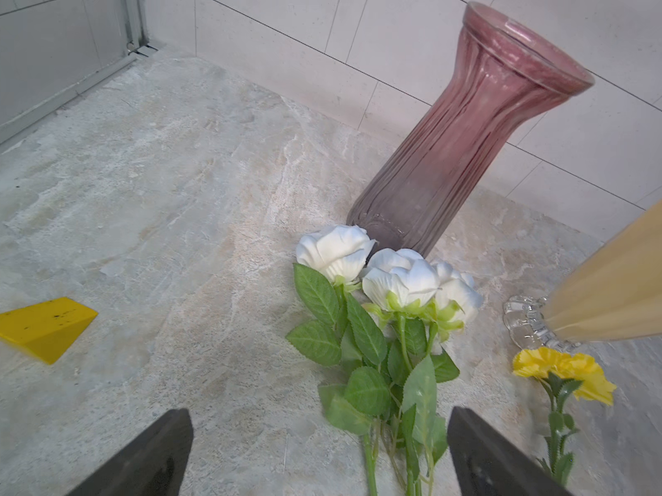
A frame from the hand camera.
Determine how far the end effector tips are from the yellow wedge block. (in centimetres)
~19.1cm.
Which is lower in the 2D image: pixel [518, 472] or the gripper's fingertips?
Pixel [518, 472].
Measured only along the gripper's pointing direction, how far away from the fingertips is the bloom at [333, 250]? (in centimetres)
~16.4cm.
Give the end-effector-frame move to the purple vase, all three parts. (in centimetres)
12.9cm to the right, then 10.6cm up, then 15.3cm forward.
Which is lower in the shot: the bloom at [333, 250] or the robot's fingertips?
The robot's fingertips.
